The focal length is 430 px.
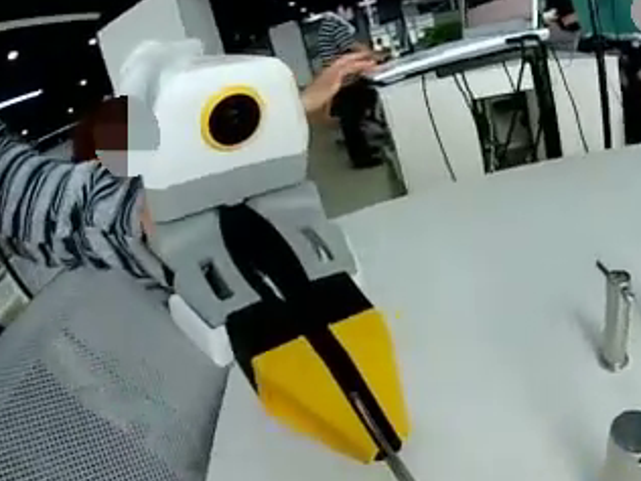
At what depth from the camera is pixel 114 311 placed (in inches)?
12.84

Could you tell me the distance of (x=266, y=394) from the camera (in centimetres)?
13.0

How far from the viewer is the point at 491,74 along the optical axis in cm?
182.4

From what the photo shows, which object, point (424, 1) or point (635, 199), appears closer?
point (635, 199)

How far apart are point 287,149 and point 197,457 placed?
0.773ft

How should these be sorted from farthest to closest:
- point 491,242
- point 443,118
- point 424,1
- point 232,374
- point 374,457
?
point 424,1 > point 443,118 > point 491,242 > point 232,374 > point 374,457

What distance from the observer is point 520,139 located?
2.505 meters

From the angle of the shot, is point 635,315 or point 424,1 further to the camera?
point 424,1

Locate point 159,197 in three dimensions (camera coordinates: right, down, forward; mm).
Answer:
(-68, -20, 172)

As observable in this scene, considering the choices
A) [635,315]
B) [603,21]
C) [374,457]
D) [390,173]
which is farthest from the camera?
[390,173]

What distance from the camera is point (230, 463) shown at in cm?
25.0

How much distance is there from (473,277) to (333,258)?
0.203 metres

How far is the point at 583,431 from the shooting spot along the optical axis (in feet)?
0.563

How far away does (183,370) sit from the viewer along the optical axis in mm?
333

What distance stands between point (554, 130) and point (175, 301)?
0.812m

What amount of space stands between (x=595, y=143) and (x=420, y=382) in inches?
80.62

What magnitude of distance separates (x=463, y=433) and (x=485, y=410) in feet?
0.064

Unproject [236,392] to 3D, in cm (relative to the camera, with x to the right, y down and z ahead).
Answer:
(-6.9, 11.4, 31.5)

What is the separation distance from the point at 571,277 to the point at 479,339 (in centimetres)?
9.7

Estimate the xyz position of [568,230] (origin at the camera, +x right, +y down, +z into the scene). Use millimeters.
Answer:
(223, -17, 346)

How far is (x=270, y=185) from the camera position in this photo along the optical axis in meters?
0.197

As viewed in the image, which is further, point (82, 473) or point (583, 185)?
point (583, 185)

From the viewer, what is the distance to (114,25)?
3.780m
